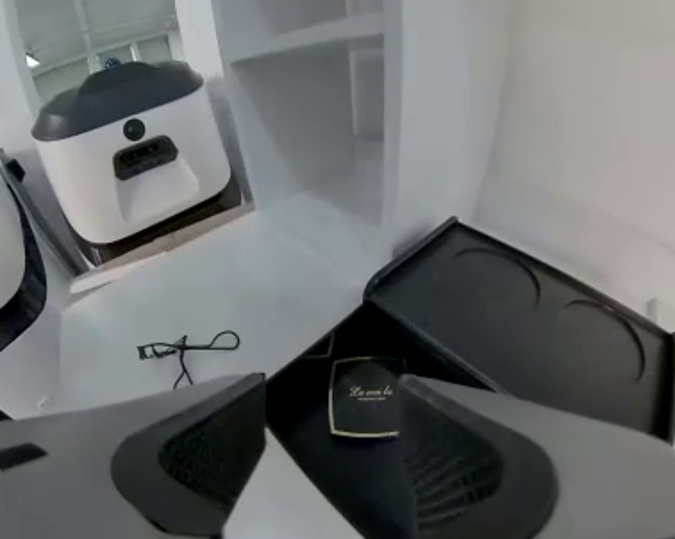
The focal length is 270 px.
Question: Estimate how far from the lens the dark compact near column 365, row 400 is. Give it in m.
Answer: 0.196

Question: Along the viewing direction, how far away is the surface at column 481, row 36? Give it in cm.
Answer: 18.5

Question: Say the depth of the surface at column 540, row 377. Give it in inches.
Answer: 5.9

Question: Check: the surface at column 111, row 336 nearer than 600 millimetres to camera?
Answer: Yep.

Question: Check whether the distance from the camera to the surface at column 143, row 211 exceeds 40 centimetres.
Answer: Yep.

